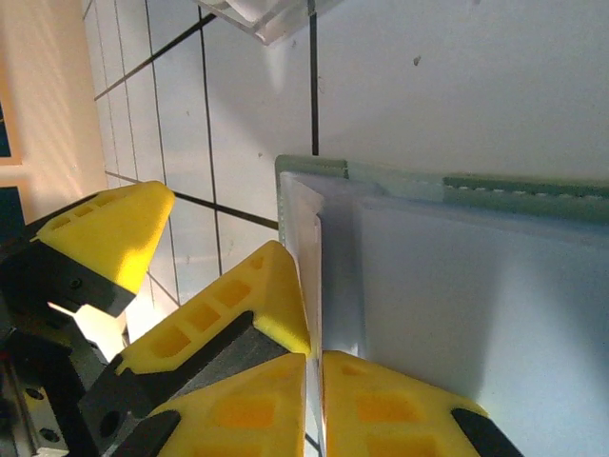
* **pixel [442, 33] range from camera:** 9.1 centimeters
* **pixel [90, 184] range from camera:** 61.6 centimeters
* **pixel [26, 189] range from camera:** 56.7 centimeters
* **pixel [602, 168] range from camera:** 6.9 centimeters
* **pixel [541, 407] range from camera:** 8.1 centimeters
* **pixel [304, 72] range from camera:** 13.7 centimeters
